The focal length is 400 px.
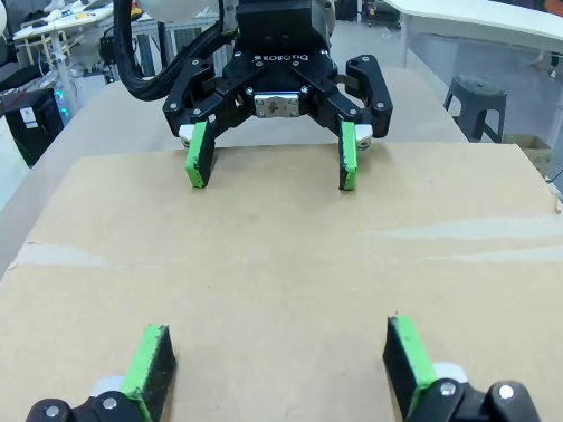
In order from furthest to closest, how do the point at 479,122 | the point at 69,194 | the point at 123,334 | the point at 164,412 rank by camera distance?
the point at 479,122, the point at 69,194, the point at 123,334, the point at 164,412

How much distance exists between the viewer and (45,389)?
12.6 centimetres

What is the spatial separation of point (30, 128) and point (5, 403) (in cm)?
196.7

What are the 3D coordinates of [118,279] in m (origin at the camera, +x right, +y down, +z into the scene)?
(-0.075, 0.032, 0.176)

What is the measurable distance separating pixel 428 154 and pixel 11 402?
0.925 feet

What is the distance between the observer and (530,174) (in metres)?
0.251

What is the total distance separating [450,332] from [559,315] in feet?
0.220

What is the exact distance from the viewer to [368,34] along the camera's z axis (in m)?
3.830

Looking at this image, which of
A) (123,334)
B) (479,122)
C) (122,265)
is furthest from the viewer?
(479,122)

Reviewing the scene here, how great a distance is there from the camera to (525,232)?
0.206 meters

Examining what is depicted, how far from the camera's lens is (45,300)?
6.41 inches

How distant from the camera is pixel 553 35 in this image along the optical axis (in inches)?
45.45

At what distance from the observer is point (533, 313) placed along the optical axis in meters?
0.161

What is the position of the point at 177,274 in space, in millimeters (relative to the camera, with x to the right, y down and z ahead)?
(-48, 29, 179)

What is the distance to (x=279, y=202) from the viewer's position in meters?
0.235

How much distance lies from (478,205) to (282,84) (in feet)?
0.486

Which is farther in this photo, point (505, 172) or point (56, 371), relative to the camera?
point (505, 172)

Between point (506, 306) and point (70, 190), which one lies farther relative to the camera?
point (70, 190)

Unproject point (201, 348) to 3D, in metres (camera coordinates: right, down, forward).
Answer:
(-0.030, 0.053, 0.147)

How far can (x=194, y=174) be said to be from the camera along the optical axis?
241mm

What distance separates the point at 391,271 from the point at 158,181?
0.159 m

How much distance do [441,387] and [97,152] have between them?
1.687 ft
